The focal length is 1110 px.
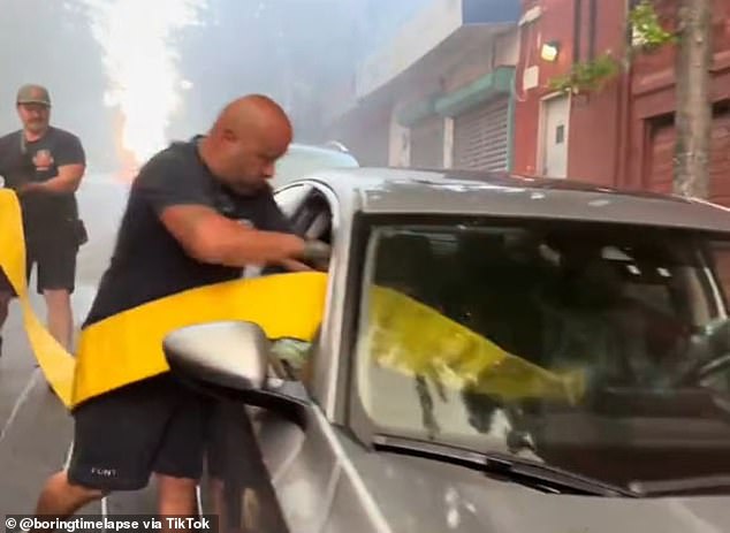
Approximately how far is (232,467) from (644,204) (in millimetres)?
1015

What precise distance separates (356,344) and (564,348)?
47 centimetres

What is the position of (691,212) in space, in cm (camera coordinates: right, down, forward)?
(69, -12, 235)

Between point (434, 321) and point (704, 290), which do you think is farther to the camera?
point (704, 290)

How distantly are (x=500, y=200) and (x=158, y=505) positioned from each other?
101cm

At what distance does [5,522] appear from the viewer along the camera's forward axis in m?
2.83

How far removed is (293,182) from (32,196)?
2084mm

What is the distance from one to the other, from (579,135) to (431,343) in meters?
5.53

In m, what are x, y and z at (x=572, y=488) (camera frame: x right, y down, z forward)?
(0.31, 0.33, 1.64)

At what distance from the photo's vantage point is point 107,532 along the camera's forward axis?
2574 millimetres

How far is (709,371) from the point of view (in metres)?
2.23

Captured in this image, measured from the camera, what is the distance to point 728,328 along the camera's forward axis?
248 cm

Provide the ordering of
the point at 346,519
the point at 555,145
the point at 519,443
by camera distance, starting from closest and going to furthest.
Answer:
the point at 346,519, the point at 519,443, the point at 555,145

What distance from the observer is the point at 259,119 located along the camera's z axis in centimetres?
228

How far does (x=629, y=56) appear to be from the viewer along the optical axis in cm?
566

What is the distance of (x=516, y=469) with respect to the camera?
5.49 ft

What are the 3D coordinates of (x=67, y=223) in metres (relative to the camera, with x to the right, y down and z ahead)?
(-1.40, -0.20, 5.21)

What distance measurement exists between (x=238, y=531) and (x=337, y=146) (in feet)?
20.9

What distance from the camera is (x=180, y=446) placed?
2.43 meters

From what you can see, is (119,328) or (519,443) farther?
(119,328)

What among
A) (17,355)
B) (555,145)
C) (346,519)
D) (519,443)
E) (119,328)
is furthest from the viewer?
(555,145)

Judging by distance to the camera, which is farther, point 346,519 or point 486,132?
point 486,132

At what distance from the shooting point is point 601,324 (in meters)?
2.25
